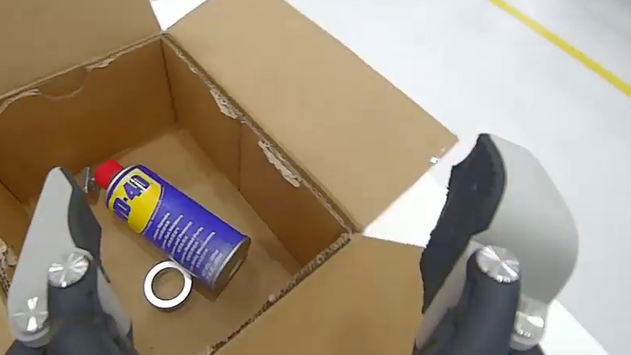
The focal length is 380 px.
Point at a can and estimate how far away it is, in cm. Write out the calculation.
Pixel: (180, 228)
Edges: (150, 243), (184, 193)
Apparent size = sqrt((184 - 150)**2 + (243 - 193)**2) = 60 px
Physical size ~ 6.3 cm
Distance from the camera = focal length * physical size / apparent size = 380 * 6.3 / 60 = 39.9 cm
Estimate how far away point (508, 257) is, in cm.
7.6
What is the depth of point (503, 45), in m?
1.794
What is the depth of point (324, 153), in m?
0.336
